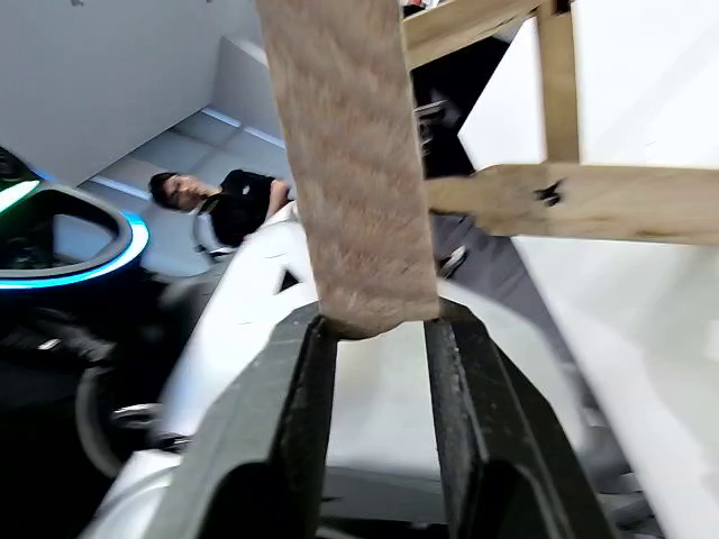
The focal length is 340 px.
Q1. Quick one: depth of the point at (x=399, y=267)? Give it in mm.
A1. 79 millimetres.

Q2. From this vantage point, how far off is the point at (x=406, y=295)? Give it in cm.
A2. 7.9 centimetres.

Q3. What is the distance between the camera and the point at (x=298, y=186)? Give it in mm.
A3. 77 millimetres.

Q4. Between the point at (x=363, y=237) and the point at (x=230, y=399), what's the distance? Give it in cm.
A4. 4.3 centimetres.

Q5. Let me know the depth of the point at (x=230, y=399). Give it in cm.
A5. 6.0 centimetres.

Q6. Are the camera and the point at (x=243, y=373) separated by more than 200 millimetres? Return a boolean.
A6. False

